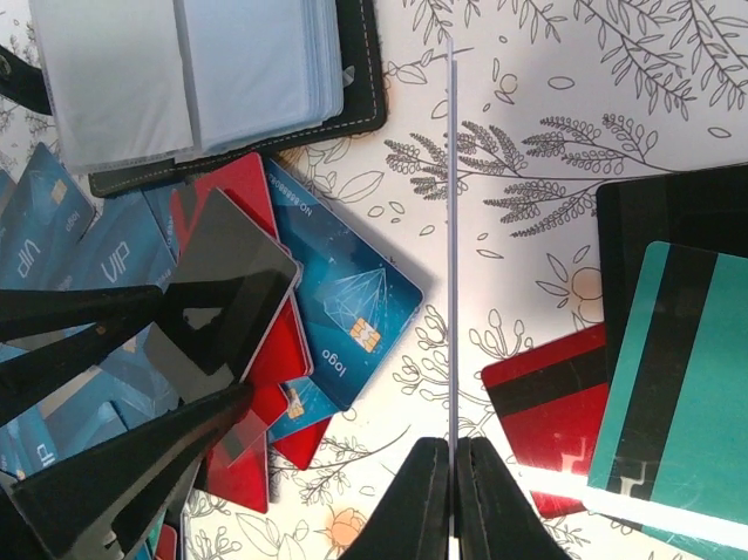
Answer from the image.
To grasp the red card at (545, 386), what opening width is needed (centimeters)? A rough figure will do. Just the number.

4

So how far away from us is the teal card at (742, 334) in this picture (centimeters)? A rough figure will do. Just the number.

13

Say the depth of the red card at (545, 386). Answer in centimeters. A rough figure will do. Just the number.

16

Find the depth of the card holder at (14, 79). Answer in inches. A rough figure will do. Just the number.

8

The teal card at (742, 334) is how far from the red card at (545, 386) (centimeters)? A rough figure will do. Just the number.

6

